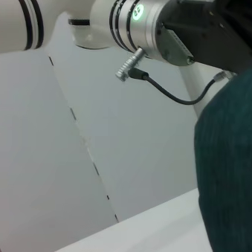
camera to point (x=44, y=54) distance pls
I need it in m.
=> 1.19
How far does point (x=161, y=158) lie from the point of view of this shot? I need it in m.
=> 1.24
Please compute the straight-line distance between point (x=59, y=47) and point (x=44, y=54). I need it in m.
=> 0.04
Can you tell how far point (x=58, y=177) is from the camera? I need it in m.
=> 1.24
Q: distance between point (x=126, y=174) and point (x=58, y=177)? I need it in m.
=> 0.18
